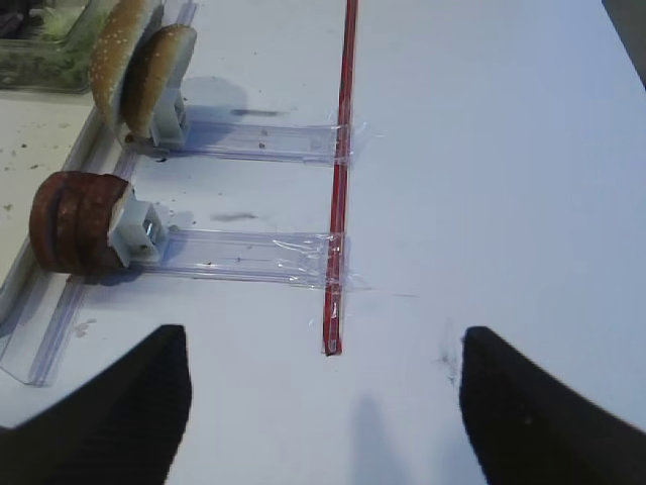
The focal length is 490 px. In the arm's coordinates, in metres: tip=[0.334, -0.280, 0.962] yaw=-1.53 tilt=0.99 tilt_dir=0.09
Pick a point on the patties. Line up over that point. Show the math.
Patties: pixel (69, 222)
Going straight down, the gripper lands at: (344, 475)
Error right in the picture ≈ -0.150 m
Error up in the picture ≈ 0.120 m
Picture right, in the arm's axes = (cos(yaw), sin(yaw)) = (cos(-1.53), sin(-1.53)) = (0.041, -0.999)
Picture up, in the arm's axes = (-sin(yaw), cos(yaw)) = (0.999, 0.041)
Move = error right × picture right + error up × picture up = -0.150 × (0.041, -0.999) + 0.120 × (0.999, 0.041) = (0.114, 0.155) m
Goal = tip + move = (0.334, -0.280) + (0.114, 0.155) = (0.448, -0.125) m
Distance to move = √(0.114² + 0.155²) = 0.192 m
Lined up before the move (within 0.02 m)? 0.192 ≥ 0.02, so no
